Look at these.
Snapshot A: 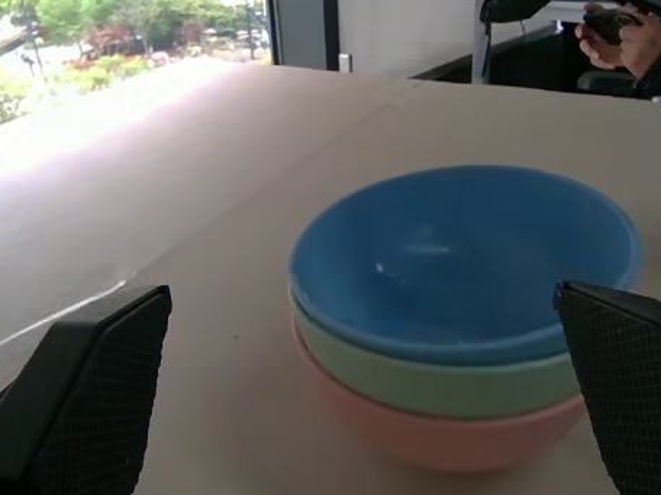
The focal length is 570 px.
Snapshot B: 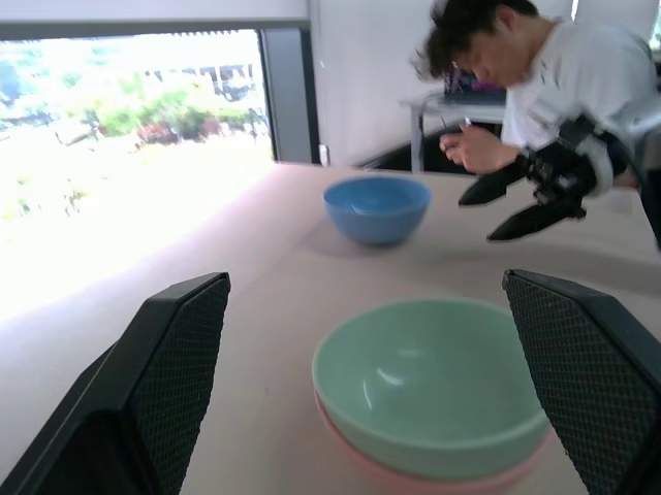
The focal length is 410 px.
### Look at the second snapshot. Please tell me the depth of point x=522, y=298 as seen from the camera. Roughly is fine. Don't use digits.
Nine centimetres.

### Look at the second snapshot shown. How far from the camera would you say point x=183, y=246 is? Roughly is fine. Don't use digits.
Fifty-one centimetres.

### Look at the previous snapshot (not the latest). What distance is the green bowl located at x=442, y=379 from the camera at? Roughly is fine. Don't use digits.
Eighteen centimetres.

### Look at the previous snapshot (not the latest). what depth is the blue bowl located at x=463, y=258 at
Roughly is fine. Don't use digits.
Twenty-nine centimetres.

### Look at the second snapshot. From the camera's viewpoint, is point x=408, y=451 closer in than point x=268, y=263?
Yes.

